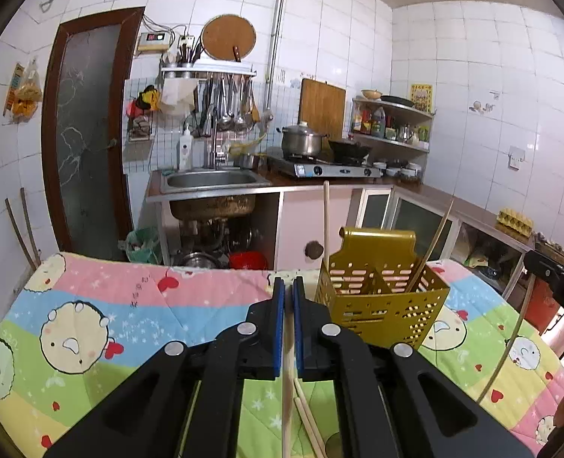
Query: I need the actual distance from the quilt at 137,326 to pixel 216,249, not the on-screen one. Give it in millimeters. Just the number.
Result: 1130
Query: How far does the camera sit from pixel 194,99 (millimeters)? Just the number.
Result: 1139
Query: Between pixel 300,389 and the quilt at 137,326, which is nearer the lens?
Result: pixel 300,389
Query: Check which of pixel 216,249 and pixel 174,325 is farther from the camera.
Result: pixel 216,249
